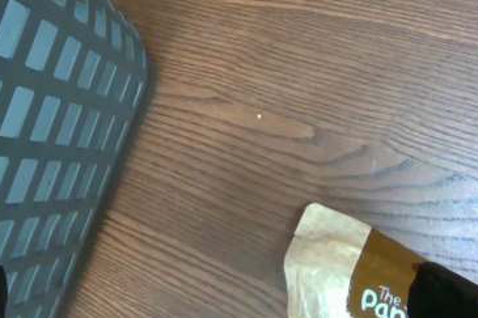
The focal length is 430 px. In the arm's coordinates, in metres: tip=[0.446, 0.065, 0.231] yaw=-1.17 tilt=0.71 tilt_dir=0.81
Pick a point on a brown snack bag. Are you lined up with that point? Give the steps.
Brown snack bag: pixel (349, 267)
Going straight down, the gripper lands at: (298, 234)
Error right in the image ~ 0.032 m
Error up in the image ~ -0.019 m
Image right, in the arm's axes = (cos(yaw), sin(yaw)) = (cos(-1.17), sin(-1.17)) = (0.390, -0.921)
Image up, in the arm's axes = (-sin(yaw), cos(yaw)) = (0.921, 0.390)
Move = error right * image right + error up * image up = 0.032 * (0.390, -0.921) + (-0.019) * (0.921, 0.390) = (-0.005, -0.037) m
New position = tip + move = (0.446, 0.065) + (-0.005, -0.037) = (0.441, 0.028) m
Length of the move = sqrt((-0.005)**2 + (-0.037)**2) = 0.037 m
Lined up (within 0.02 m)? 0.037 >= 0.02, so no
